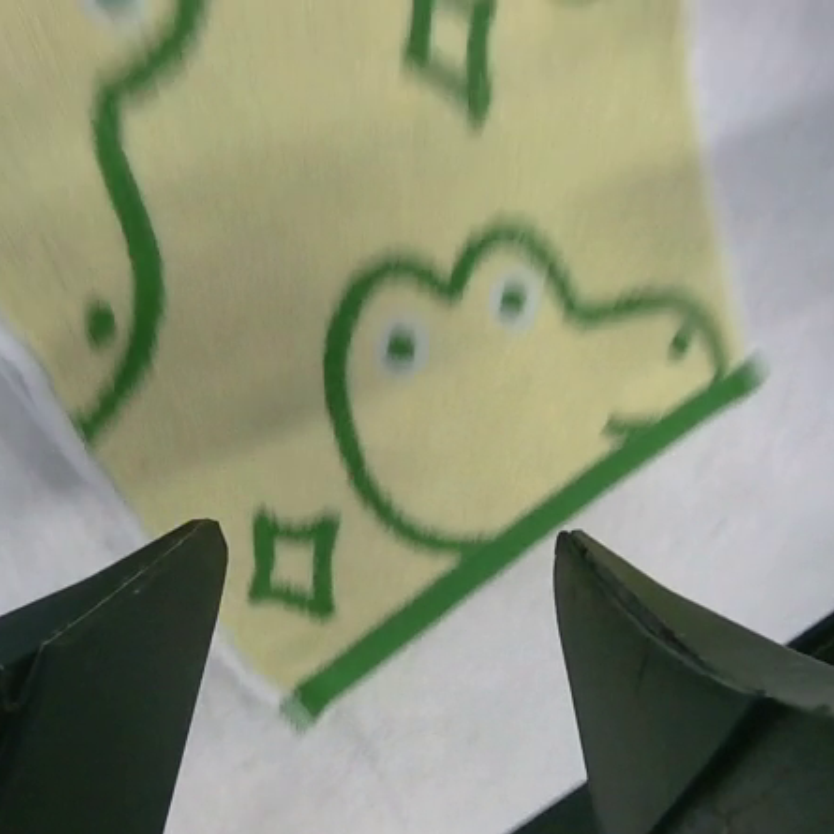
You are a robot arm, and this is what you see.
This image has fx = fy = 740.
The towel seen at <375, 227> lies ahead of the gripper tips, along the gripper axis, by 122 mm.
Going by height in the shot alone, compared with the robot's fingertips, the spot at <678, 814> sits lower.
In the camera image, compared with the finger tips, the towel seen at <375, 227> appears higher.
